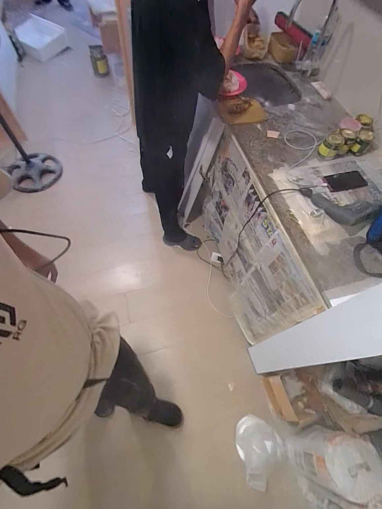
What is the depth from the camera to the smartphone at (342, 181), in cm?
94.3
